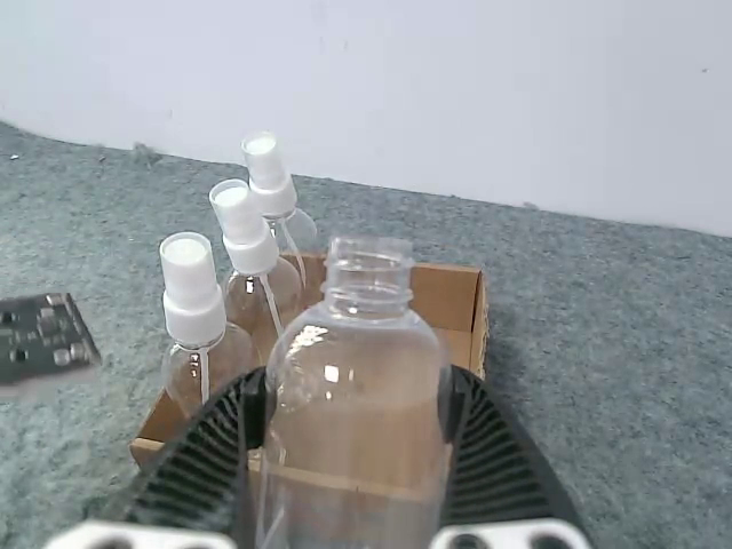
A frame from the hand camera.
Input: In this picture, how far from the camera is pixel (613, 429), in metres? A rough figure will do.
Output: 0.30 metres.
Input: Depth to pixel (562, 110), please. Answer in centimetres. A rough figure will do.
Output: 42 centimetres.
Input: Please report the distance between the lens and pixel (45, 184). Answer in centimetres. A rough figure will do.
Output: 53 centimetres.
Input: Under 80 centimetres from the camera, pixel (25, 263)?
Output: Yes.
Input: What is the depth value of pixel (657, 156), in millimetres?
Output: 418 millimetres.
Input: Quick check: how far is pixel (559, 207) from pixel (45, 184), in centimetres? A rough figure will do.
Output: 51 centimetres.
